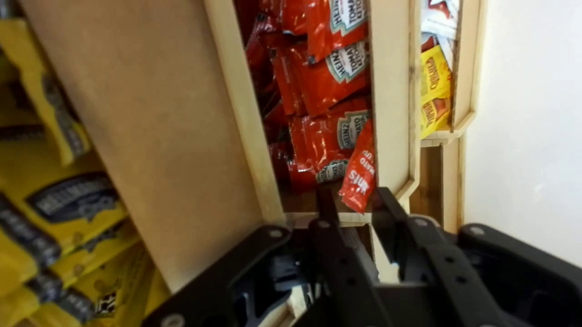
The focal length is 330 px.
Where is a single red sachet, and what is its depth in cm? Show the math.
Position in the image: (362, 163)
Opposite edges: (349, 160), (375, 169)
Size in pixels = sqrt((375 - 349)^2 + (169 - 160)^2) = 28 px
Actual size: about 1.5 cm
Depth = focal length * actual size / size in pixels = 330 * 1.5 / 28 = 17.7 cm
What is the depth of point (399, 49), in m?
0.172
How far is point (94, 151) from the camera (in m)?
0.082
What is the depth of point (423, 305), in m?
0.087
